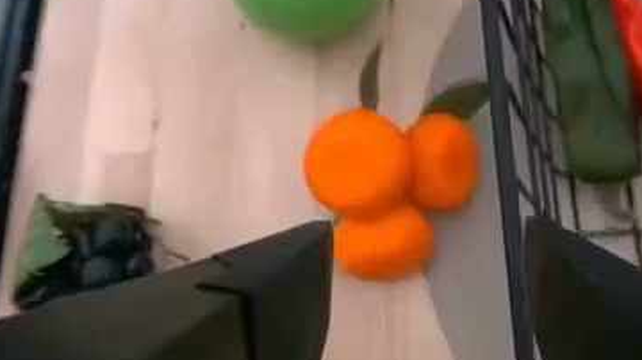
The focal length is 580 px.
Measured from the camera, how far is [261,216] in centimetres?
29.9

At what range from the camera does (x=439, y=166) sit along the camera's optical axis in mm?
222

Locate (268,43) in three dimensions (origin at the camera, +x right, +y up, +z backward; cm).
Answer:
(-2.8, 7.5, -31.9)

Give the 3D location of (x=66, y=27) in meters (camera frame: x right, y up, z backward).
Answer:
(-0.153, 0.093, -0.361)

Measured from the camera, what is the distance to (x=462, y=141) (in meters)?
0.23

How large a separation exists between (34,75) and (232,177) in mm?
148

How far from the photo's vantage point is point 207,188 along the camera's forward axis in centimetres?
31.2

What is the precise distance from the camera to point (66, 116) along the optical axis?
347 mm

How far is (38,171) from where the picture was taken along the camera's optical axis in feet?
1.13

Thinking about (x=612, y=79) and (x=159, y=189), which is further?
(x=159, y=189)

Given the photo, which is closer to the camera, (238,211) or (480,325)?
(480,325)

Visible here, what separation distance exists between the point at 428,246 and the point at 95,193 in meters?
0.19

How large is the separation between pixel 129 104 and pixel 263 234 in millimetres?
113

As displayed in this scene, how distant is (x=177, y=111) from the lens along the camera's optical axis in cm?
32.6

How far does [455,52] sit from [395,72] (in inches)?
1.28

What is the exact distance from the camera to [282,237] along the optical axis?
97 mm

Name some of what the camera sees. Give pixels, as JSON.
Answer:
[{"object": "dark cucumber", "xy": [587, 34]}]
